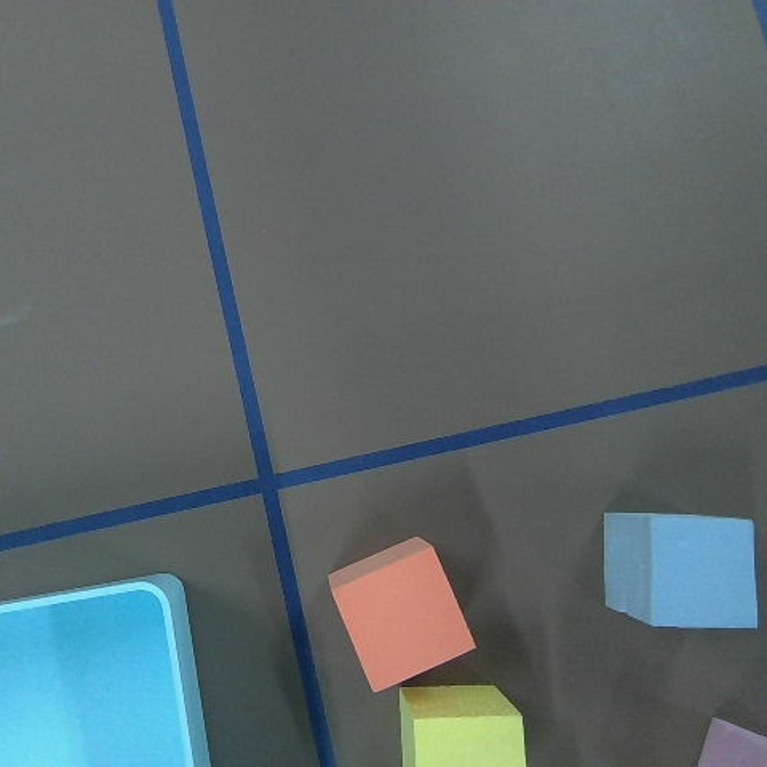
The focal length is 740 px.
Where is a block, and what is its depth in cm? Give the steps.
Position in the image: (395, 600)
Edges: (351, 634), (450, 590)
Apparent size = sqrt((450 - 351)**2 + (634 - 590)**2) = 108 px
Real size ~ 6.0 cm
Distance = focal length * real size / apparent size = 740 * 6.0 / 108 = 41.1 cm
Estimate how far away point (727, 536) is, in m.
0.410
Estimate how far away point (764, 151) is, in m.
0.497
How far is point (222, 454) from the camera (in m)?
0.479
